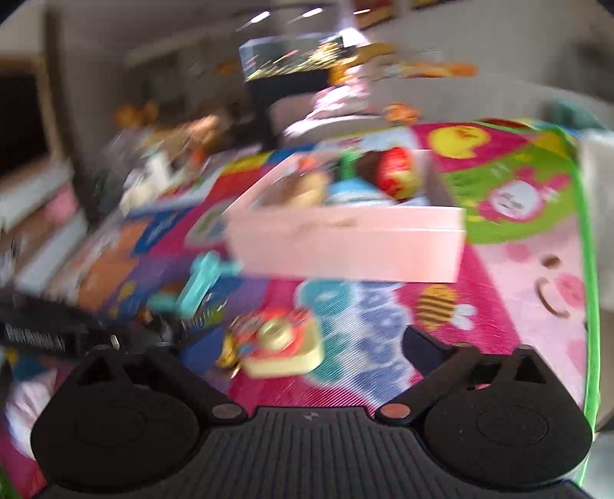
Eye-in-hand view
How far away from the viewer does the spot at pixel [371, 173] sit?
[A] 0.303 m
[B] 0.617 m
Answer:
[A]
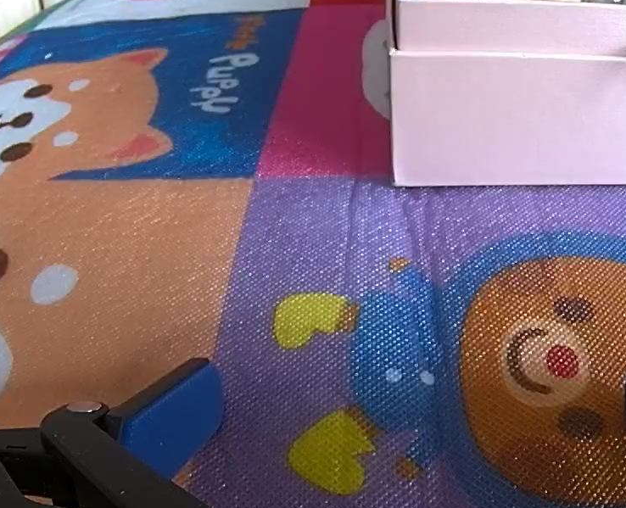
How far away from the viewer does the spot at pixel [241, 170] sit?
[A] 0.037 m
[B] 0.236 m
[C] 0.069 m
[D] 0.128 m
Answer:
[B]
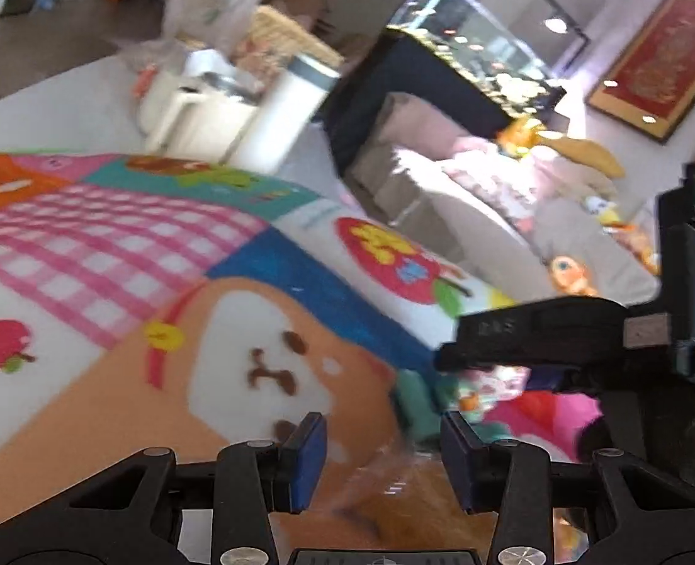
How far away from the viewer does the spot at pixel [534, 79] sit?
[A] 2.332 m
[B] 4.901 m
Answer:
[A]
